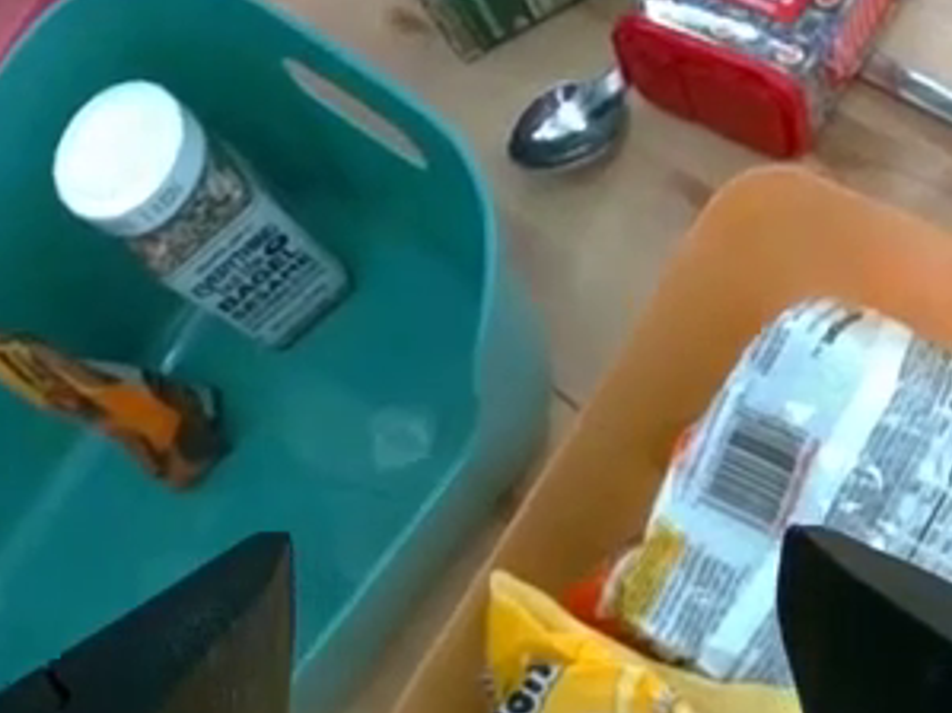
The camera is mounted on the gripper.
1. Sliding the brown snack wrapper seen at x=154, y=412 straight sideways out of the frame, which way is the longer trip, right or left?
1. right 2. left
1
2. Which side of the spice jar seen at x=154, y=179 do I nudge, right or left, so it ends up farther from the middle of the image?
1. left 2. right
2
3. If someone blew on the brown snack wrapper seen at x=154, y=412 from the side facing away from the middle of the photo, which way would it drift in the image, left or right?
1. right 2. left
1
